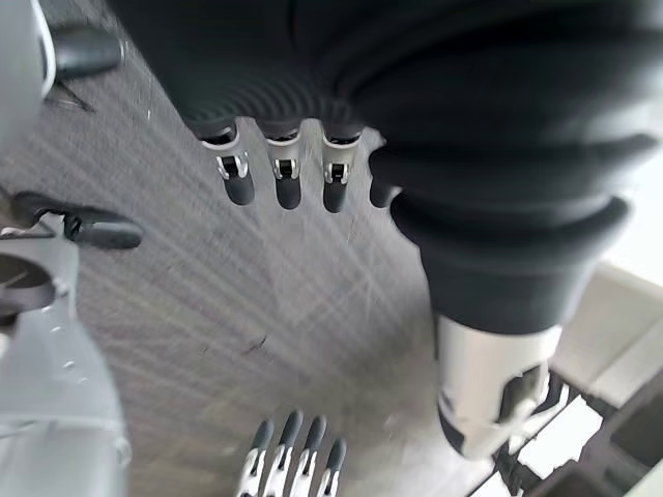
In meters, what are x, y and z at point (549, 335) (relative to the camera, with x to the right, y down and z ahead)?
(0.053, 0.017, 0.083)

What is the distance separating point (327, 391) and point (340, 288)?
1.586 feet

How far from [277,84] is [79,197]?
2.051 feet

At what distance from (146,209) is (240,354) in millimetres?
464

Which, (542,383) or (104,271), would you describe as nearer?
(542,383)

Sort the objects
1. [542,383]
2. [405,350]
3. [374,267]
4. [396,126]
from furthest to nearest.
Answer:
[405,350] → [374,267] → [542,383] → [396,126]

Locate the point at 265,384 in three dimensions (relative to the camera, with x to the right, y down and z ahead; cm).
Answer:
(-22.6, 36.5, 101.4)

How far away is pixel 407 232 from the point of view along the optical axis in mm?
78

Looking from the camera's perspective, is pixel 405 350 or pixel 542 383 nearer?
pixel 542 383

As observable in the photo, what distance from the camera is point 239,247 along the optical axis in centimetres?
71.8

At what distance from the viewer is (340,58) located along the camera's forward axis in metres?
0.061

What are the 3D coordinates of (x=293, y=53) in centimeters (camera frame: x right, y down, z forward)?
(-0.9, -4.3, 6.5)

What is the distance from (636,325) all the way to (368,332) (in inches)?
36.23

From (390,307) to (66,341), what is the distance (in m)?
0.895

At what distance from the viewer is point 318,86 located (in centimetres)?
7.3

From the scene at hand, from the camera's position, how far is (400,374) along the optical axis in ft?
4.571

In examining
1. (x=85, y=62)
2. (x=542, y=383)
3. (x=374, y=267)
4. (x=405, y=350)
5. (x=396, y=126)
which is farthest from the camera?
(x=405, y=350)

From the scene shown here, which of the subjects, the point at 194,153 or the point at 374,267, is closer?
the point at 194,153

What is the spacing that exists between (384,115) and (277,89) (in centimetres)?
2.9

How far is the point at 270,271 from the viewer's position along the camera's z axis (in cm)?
79.1

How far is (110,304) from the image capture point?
0.657 m

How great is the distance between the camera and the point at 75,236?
0.526m

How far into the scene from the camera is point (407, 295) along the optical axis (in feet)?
3.682
